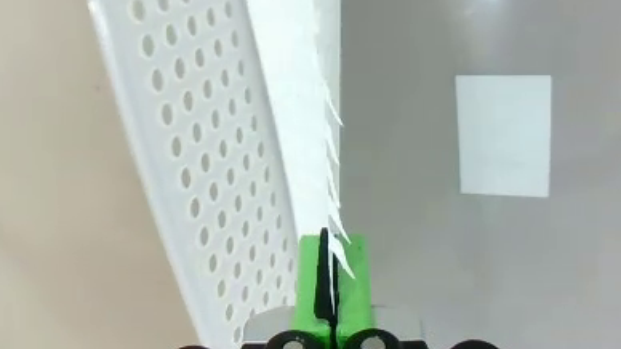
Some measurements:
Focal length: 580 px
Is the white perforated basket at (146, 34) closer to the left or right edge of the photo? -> left
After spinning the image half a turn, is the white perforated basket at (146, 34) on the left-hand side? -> no
